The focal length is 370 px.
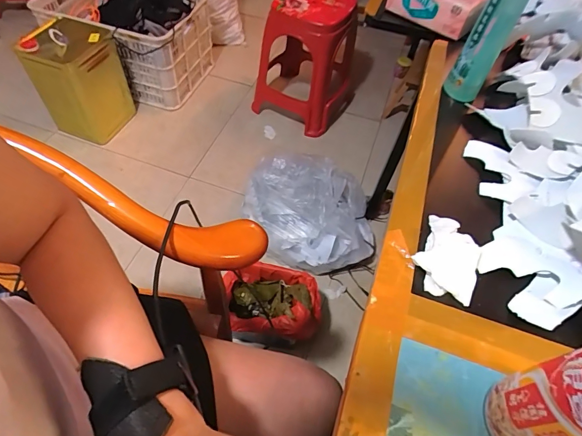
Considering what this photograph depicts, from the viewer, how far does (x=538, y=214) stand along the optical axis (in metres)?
0.355

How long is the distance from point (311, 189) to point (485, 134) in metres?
0.696

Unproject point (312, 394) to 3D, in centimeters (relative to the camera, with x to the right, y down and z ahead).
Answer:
(2.4, 20.6, 43.5)

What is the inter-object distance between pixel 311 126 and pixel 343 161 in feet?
0.632

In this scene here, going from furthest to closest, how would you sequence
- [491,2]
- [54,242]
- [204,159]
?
1. [204,159]
2. [491,2]
3. [54,242]

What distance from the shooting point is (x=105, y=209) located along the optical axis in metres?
0.416

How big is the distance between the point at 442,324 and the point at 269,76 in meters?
1.618

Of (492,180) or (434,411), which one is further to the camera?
(492,180)

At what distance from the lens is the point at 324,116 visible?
1397 millimetres

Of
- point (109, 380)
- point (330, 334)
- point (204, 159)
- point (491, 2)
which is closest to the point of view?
point (109, 380)

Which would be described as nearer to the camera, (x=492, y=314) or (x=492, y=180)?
(x=492, y=314)

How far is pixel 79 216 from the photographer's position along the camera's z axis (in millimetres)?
307

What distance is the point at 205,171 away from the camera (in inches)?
54.76

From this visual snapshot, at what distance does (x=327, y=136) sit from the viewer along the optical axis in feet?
4.865

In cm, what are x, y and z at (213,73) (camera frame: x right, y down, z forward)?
(-35.2, -64.8, 163.2)

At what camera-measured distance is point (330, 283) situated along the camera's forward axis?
1.146 meters

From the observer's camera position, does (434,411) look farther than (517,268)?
No

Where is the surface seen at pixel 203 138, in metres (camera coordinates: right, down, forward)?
(-0.358, -0.322, 1.474)

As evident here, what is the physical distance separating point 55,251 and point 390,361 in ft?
0.910

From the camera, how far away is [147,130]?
4.723ft

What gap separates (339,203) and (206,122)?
2.378 ft

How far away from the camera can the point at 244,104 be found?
1.534 metres

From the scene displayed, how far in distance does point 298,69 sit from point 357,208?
74.9cm
